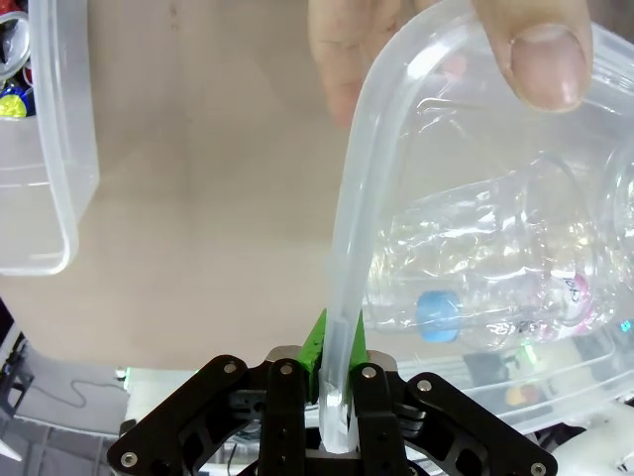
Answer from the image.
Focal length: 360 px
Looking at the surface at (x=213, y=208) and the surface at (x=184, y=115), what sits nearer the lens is the surface at (x=184, y=115).
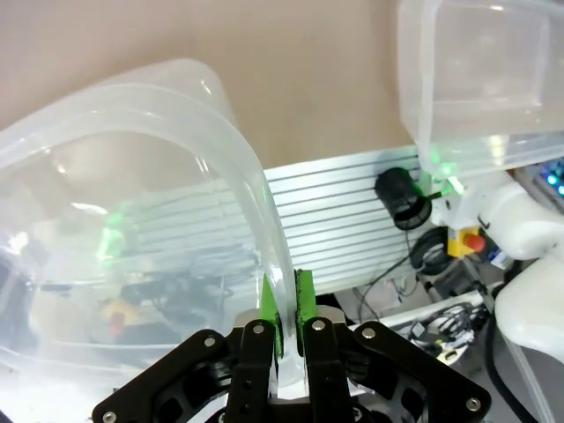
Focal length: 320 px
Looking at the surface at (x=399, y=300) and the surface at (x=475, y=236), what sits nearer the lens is the surface at (x=475, y=236).
